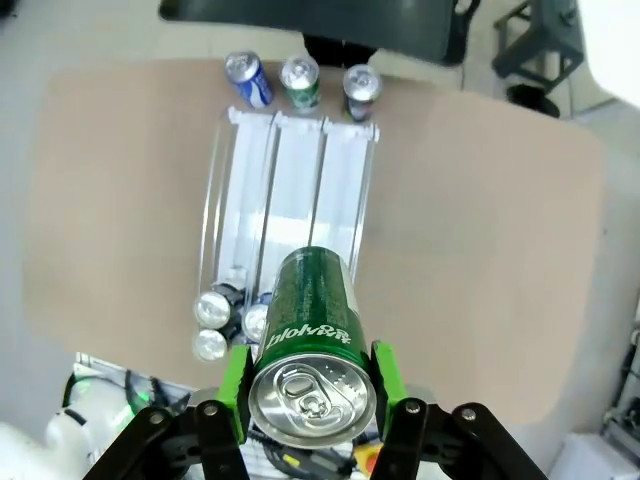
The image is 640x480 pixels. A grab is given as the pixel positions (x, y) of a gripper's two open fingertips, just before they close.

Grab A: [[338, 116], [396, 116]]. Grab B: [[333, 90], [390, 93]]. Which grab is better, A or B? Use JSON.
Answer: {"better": "B", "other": "slips"}

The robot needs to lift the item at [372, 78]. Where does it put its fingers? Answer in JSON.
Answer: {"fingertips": [[336, 85], [386, 96]]}

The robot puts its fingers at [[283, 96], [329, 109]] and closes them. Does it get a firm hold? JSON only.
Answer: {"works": false, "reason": "slips"}

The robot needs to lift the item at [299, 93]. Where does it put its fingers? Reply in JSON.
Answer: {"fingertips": [[276, 85], [325, 73]]}

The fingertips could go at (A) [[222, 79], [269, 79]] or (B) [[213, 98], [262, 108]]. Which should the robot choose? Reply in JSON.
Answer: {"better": "A", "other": "misses"}

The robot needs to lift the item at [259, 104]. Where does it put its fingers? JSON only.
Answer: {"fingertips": [[225, 87], [268, 60]]}

